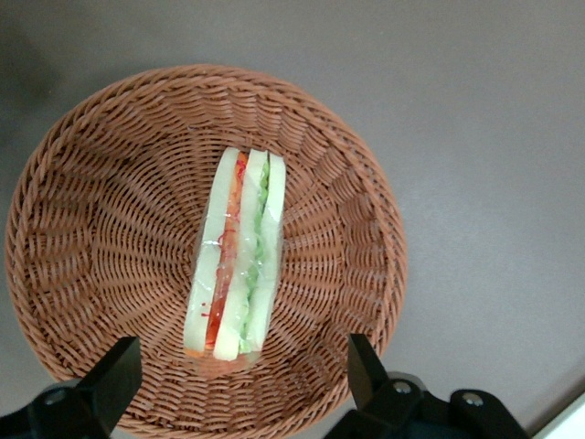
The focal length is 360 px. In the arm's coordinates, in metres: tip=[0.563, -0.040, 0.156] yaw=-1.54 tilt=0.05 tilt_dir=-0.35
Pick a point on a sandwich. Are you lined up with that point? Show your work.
Sandwich: pixel (236, 260)
Where the gripper would land: (272, 307)
Error right in the image ≈ -0.021 m
Error up in the image ≈ 0.027 m
Image right, in the arm's axes = (cos(yaw), sin(yaw)) = (cos(-1.54), sin(-1.54)) = (0.031, -1.000)
Image up, in the arm's axes = (-sin(yaw), cos(yaw)) = (1.000, 0.031)
Move = error right · image right + error up · image up = -0.021 · (0.031, -1.000) + 0.027 · (1.000, 0.031) = (0.026, 0.022) m
Goal = tip + move = (0.563, -0.040) + (0.026, 0.022) = (0.589, -0.018) m
Distance to move = √(0.026² + 0.022²) = 0.034 m
Lined up (within 0.02 m)? 0.034 ≥ 0.02, so no
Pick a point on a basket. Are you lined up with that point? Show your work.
Basket: pixel (82, 191)
Where the gripper would land: (272, 307)
Error right in the image ≈ -0.149 m
Error up in the image ≈ 0.066 m
Image right, in the arm's axes = (cos(yaw), sin(yaw)) = (cos(-1.54), sin(-1.54)) = (0.031, -1.000)
Image up, in the arm's axes = (-sin(yaw), cos(yaw)) = (1.000, 0.031)
Move = error right · image right + error up · image up = -0.149 · (0.031, -1.000) + 0.066 · (1.000, 0.031) = (0.061, 0.151) m
Goal = tip + move = (0.563, -0.040) + (0.061, 0.151) = (0.624, 0.111) m
Distance to move = √(0.061² + 0.151²) = 0.163 m
Lined up (within 0.02 m)? 0.163 ≥ 0.02, so no
